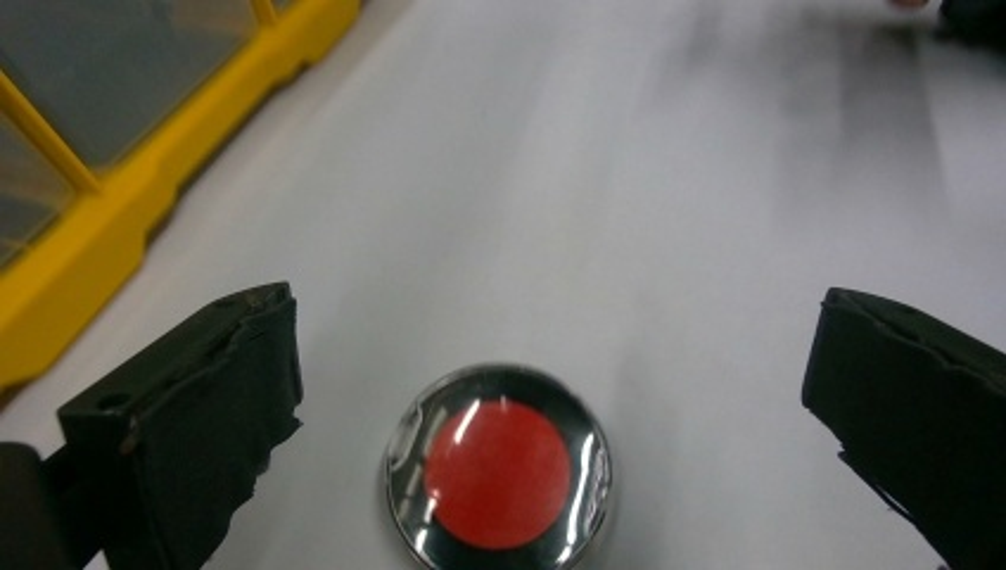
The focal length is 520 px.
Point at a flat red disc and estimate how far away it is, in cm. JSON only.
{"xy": [499, 471], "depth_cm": 14.0}
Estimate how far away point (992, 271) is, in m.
0.19
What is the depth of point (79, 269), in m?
0.17
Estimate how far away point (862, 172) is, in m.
0.22
